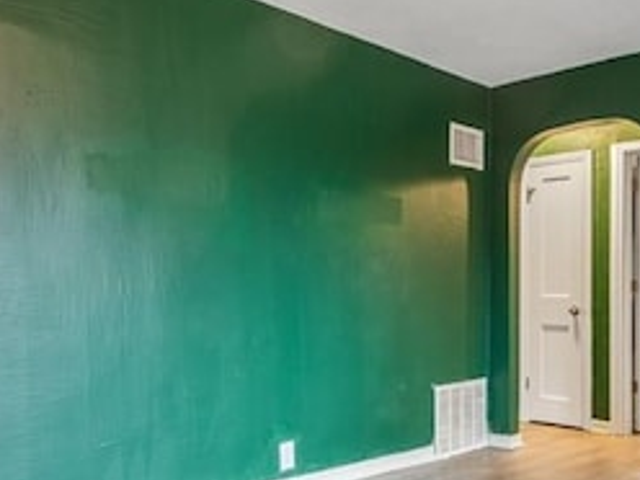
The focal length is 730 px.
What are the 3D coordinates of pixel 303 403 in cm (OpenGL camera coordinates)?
(-8, -85, -374)

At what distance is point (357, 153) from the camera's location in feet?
13.6

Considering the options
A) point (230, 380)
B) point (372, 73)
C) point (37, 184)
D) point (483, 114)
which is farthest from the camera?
point (483, 114)

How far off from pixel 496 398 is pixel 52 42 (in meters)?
3.47

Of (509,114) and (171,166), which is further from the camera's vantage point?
(509,114)

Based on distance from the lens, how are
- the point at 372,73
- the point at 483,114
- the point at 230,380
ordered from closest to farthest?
the point at 230,380
the point at 372,73
the point at 483,114

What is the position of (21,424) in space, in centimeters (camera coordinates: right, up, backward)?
(-111, -70, -275)

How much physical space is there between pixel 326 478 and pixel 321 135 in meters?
1.83

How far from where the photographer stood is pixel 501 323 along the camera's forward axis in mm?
4902

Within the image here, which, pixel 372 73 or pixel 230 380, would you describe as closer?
pixel 230 380

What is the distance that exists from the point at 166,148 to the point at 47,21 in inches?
26.4

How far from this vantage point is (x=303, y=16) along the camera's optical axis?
12.7 feet

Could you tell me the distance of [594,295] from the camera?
5450mm

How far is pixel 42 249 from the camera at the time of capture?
2.86 meters

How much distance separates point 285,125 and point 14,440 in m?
1.94

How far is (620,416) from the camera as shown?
17.1ft

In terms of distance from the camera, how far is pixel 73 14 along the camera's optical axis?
302cm

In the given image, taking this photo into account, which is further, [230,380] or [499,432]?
[499,432]

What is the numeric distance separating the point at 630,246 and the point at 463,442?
1.97 m

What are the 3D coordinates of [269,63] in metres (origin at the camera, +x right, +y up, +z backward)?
(-0.24, 0.87, -3.72)

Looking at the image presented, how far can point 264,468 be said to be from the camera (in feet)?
11.6

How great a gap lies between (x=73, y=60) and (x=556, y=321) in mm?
4153

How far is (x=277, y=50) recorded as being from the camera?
3.76 meters
